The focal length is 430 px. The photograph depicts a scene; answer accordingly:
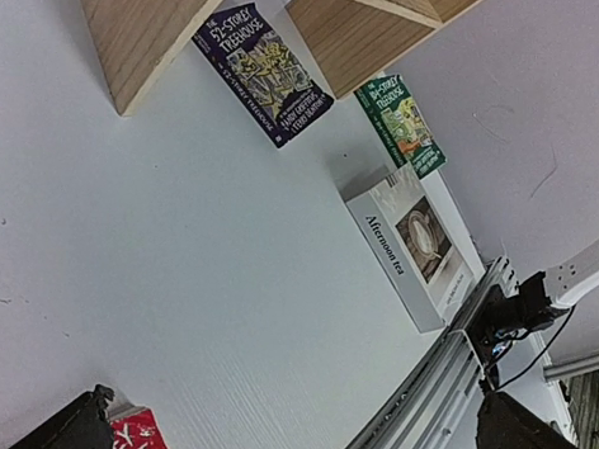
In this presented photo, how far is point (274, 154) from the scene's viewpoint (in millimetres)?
525

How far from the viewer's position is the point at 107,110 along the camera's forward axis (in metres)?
0.38

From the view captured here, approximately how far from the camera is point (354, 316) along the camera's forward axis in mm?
512

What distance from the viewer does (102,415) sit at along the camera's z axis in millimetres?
93

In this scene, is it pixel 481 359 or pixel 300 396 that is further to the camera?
pixel 481 359

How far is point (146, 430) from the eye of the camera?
0.28 m

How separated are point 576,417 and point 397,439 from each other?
13.212ft

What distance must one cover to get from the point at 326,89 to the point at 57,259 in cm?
50.0

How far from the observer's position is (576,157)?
2.352ft

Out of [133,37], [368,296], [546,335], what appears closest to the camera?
[133,37]

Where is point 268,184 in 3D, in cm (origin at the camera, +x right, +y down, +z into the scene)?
(-3.6, -4.6, 49.6)

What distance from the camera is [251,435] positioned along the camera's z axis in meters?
0.36

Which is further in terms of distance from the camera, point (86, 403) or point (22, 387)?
point (22, 387)

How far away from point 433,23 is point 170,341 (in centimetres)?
49.8

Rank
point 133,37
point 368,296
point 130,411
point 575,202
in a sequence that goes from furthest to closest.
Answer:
1. point 575,202
2. point 368,296
3. point 133,37
4. point 130,411

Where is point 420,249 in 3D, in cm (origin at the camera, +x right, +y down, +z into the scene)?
(17.1, 3.6, 59.5)

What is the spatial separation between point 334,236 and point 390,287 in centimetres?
11.5

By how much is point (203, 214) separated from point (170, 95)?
14.1 cm

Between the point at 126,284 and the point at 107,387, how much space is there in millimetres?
87

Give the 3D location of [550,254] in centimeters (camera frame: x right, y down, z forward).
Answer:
(52.9, 6.9, 81.0)

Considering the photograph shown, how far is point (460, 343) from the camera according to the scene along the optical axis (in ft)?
2.09

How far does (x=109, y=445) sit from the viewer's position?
0.09 meters

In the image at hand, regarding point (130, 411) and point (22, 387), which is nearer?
point (22, 387)
